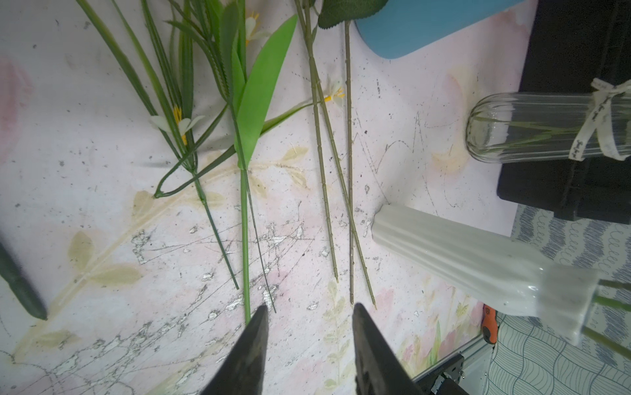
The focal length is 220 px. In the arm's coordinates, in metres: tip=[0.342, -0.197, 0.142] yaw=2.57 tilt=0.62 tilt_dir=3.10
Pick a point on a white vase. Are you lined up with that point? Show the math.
White vase: at (460, 259)
Going straight down, the gripper lands at: (242, 234)
Offset right in the image ≈ 0.165 m
Offset up in the image ≈ -0.024 m
Image right, in the arm's axes = (cos(yaw), sin(yaw)) = (cos(2.57), sin(2.57)) = (-0.841, 0.541)
Image up, in the arm's axes = (-sin(yaw), cos(yaw)) = (-0.541, -0.841)
Move = offset right × image right + offset up × image up = 0.165 × (-0.841, 0.541) + (-0.024) × (-0.541, -0.841) = (-0.126, 0.109) m
New position = tip + move = (0.342, -0.197) + (-0.126, 0.109) = (0.216, -0.088) m
Length of the move = √((-0.126)² + 0.109²) = 0.167 m
Lined up (within 0.02 m)? 0.167 ≥ 0.02, so no
